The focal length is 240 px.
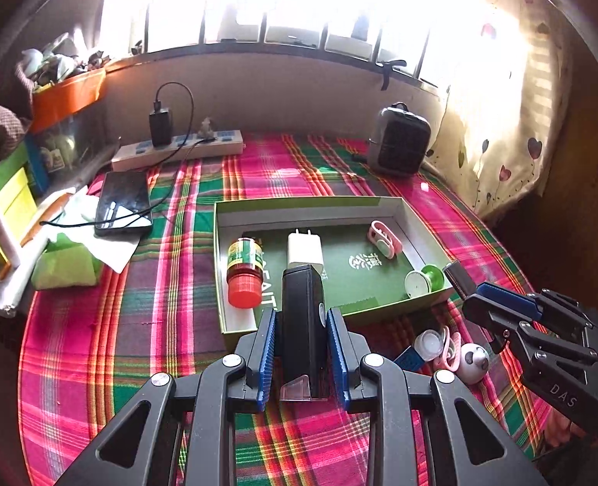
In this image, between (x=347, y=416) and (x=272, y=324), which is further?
(x=347, y=416)

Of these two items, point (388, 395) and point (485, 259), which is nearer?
point (388, 395)

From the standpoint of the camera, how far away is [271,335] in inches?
3.94

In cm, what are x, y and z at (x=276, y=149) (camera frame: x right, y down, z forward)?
(-4.3, -18.1, 43.6)

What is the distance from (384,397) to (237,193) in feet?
0.959

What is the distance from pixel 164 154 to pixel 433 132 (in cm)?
67.1

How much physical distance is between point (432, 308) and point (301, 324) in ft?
0.614

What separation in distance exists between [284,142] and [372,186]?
0.697 ft

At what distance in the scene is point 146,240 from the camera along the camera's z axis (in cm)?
22.7

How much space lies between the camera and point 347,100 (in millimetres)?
508

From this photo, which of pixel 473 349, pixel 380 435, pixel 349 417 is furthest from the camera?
pixel 473 349

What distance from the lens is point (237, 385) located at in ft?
0.227

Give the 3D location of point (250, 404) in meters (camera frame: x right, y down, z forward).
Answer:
(-0.016, 0.053, 0.064)

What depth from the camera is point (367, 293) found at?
0.728 feet

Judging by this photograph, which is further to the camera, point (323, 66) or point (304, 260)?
point (323, 66)

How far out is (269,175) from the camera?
1.175ft

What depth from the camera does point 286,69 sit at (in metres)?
0.435

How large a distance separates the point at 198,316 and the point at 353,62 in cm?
60.0

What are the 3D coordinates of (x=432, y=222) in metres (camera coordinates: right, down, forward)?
(0.217, -0.036, 0.343)

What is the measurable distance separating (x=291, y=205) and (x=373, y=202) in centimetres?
10.8

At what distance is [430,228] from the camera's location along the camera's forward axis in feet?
1.071

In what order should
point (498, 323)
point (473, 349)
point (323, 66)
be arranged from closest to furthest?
point (498, 323) → point (473, 349) → point (323, 66)

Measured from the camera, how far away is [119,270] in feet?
0.556
